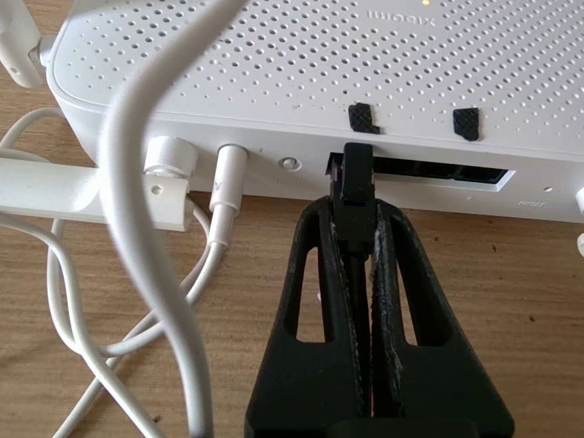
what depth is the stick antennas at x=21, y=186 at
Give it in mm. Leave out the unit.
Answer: 113
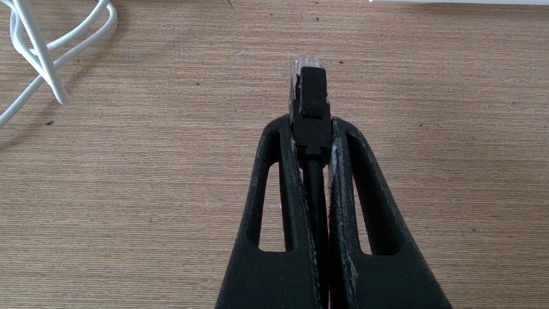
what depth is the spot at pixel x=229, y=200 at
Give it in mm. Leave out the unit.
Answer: 144
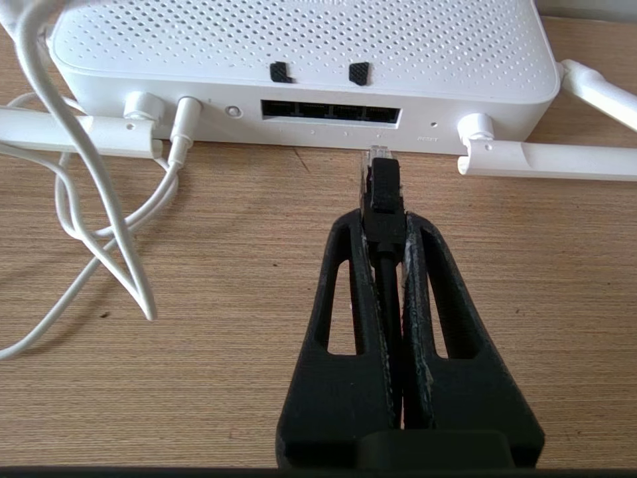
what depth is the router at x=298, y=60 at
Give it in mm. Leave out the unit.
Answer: 163
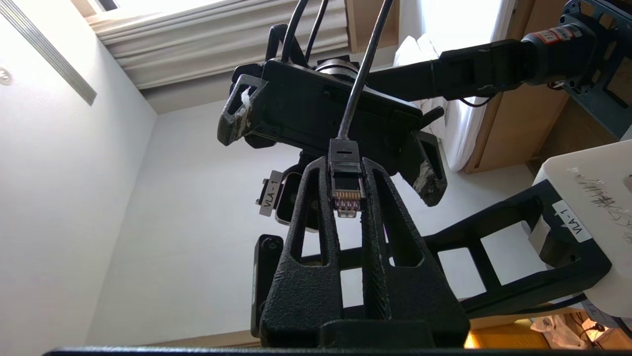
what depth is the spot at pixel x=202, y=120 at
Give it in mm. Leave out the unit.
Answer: 2680
